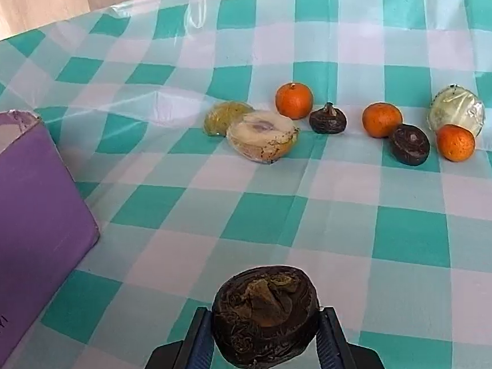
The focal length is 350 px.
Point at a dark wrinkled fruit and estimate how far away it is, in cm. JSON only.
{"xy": [265, 325], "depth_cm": 11.0}
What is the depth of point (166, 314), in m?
0.223
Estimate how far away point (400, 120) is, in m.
0.326
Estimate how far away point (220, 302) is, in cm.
11.8
